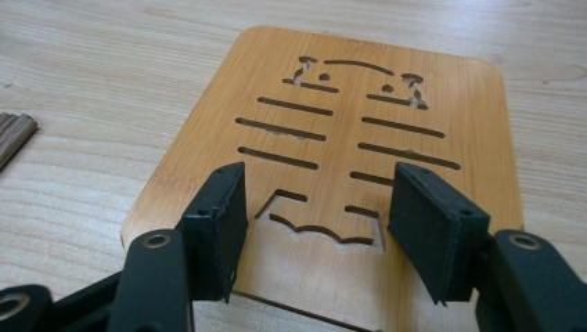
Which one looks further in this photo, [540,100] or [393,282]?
[540,100]

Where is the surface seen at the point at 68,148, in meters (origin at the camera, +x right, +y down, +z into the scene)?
(-0.100, -0.008, 0.133)

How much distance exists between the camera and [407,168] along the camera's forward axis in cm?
8.8

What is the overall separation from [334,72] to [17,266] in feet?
0.491

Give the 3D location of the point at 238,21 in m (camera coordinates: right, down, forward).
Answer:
(-0.033, -0.089, 0.184)

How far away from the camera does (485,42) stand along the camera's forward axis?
171 millimetres

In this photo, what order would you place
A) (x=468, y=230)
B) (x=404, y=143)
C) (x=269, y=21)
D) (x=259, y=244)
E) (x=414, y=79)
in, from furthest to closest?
(x=269, y=21) > (x=414, y=79) > (x=404, y=143) > (x=259, y=244) > (x=468, y=230)

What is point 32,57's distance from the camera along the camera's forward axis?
168mm

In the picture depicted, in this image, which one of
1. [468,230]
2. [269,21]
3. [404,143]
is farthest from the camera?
[269,21]

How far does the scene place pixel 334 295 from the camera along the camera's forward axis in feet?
0.270

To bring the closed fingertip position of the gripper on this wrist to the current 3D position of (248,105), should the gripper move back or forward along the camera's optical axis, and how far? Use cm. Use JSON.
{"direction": "forward", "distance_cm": 1.9}

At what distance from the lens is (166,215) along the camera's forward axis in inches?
3.77

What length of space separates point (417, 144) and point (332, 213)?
0.148 ft

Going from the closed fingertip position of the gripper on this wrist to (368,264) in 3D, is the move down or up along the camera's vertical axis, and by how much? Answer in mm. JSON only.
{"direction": "down", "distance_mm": 22}

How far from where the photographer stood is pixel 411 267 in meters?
0.086

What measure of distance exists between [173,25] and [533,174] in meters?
0.203

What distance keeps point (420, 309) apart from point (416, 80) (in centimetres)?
10.5

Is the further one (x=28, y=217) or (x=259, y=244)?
(x=28, y=217)

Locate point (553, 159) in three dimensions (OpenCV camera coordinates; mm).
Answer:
(111, -3, 127)

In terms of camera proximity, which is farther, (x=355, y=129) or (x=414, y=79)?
(x=414, y=79)

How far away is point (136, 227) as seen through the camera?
4.23 inches

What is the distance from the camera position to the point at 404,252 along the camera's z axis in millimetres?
86

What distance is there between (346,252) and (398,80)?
0.304ft

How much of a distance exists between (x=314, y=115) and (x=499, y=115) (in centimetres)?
7.9

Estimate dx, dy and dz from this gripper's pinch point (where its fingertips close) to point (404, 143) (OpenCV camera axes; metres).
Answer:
(0.034, -0.015, 0.001)

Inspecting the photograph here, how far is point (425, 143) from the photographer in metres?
0.113

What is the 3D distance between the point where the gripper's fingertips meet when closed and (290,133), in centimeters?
2.3
